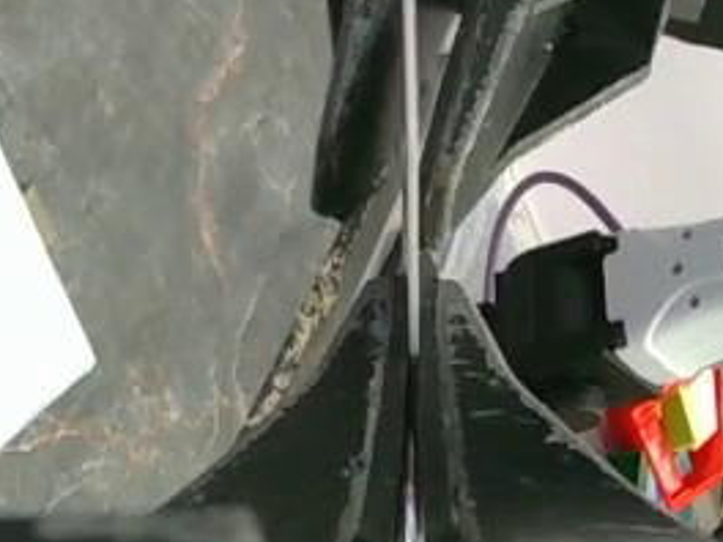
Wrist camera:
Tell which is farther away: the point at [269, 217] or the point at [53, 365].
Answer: The point at [269, 217].
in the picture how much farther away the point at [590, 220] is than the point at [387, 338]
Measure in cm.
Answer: Roughly 79.7 cm.
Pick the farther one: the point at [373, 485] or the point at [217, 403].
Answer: The point at [217, 403].
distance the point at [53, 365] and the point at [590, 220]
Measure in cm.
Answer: Roughly 59.4 cm.
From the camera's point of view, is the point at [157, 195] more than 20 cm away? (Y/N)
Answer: Y.
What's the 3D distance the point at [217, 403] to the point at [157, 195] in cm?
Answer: Roughly 9.1 cm.
